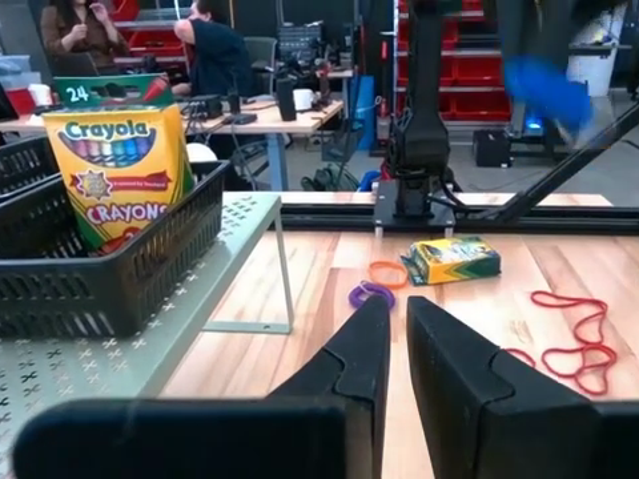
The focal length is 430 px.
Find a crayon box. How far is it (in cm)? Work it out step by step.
Location: (117, 144)
Edges: (67, 186), (183, 147)
Span in the image = sqrt((183 - 67)^2 + (186 - 147)^2) = 122 px
True span ≈ 7.6 cm
Distance from the camera = focal length * true span / span in the image = 430 * 7.6 / 122 = 26.8 cm
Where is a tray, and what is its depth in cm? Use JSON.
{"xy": [31, 290], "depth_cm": 18.9}
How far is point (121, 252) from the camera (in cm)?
18.5
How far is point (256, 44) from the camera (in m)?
2.60
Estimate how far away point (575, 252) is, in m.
0.60
